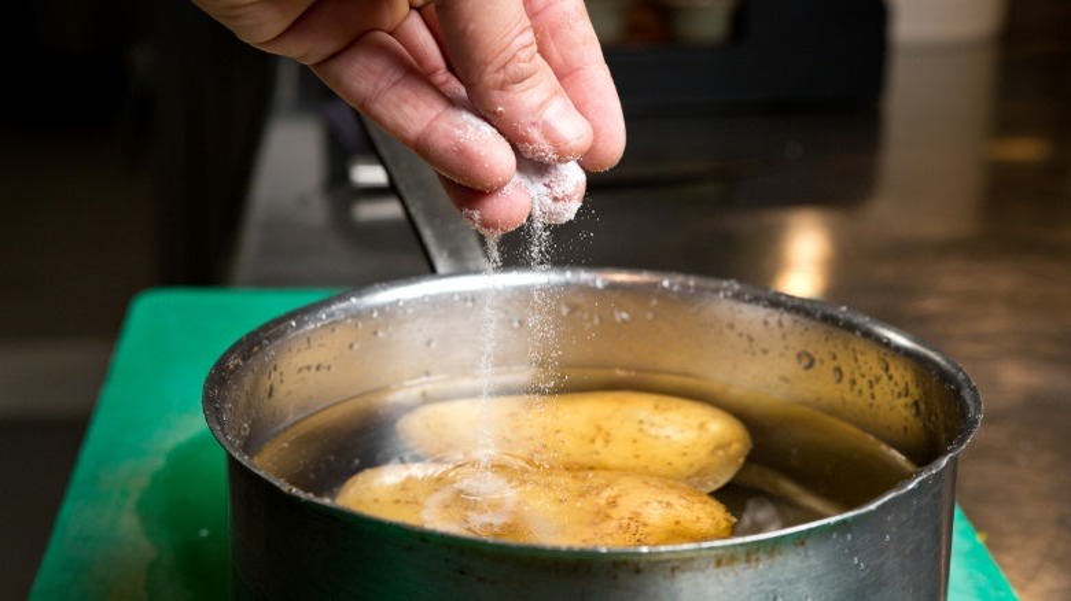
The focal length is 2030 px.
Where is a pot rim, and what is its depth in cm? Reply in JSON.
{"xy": [603, 279], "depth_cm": 57.1}
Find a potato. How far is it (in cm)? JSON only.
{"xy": [538, 502], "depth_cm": 50.9}
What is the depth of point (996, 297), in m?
0.766
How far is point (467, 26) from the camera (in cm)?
45.6
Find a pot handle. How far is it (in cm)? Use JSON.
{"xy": [427, 207], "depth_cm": 57.6}
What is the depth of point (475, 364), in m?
0.585
